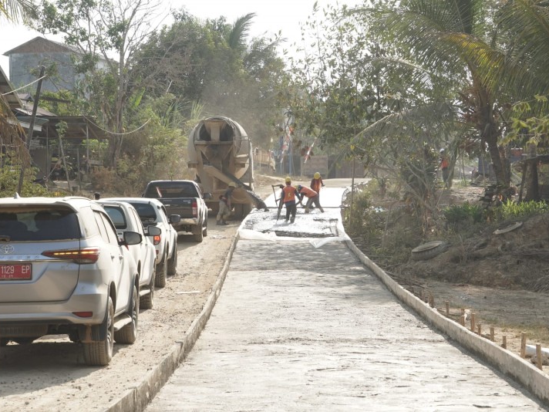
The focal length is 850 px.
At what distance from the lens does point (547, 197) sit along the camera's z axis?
104 feet

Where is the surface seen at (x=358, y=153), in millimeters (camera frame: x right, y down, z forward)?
(2585, -1608, 26274)

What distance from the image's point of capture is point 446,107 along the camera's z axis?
2274 centimetres

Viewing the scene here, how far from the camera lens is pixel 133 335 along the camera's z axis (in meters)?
10.2

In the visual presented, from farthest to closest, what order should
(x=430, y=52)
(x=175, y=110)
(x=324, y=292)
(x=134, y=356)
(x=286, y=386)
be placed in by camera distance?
(x=175, y=110) > (x=430, y=52) > (x=324, y=292) > (x=134, y=356) > (x=286, y=386)

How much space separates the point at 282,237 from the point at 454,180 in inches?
1243

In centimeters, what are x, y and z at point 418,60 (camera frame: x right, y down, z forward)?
(370, -374, 2190)

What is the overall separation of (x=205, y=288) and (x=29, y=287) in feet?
28.0

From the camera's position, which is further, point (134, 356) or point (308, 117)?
point (308, 117)

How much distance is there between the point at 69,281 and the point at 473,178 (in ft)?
154

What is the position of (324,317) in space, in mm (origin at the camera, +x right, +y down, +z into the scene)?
(756, 1694, 12928)

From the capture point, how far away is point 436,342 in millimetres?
10526

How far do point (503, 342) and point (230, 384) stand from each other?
314 cm

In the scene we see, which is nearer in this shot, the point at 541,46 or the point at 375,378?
the point at 375,378

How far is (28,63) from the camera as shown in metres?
73.9

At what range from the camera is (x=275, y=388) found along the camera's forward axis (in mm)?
7547

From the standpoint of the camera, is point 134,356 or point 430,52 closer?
point 134,356

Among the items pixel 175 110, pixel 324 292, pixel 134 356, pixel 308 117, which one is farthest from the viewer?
pixel 175 110

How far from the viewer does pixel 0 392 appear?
24.2ft

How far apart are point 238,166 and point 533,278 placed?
57.6ft

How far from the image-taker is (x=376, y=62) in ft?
78.5

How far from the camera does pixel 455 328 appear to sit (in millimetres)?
10697

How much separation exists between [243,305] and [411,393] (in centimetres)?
687
